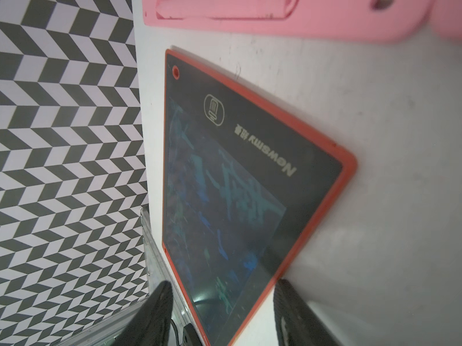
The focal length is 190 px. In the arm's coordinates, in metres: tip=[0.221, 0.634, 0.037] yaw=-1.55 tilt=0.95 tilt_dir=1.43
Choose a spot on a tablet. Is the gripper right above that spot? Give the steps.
Tablet: pixel (256, 176)
Where the gripper would land: (246, 262)
Error right in the picture ~ 0.004 m
Error up in the picture ~ 0.050 m
Picture right, in the arm's axes = (cos(yaw), sin(yaw)) = (cos(-1.55), sin(-1.55)) = (0.021, -1.000)
Picture up, in the arm's axes = (-sin(yaw), cos(yaw)) = (1.000, 0.021)
Move = error right * picture right + error up * picture up = 0.004 * (0.021, -1.000) + 0.050 * (1.000, 0.021) = (0.050, -0.003) m
New position = tip + move = (0.221, 0.634) + (0.050, -0.003) = (0.271, 0.631) m
Length of the move = sqrt(0.050**2 + (-0.003)**2) = 0.050 m
Lined up (within 0.02 m)? 0.050 >= 0.02, so no
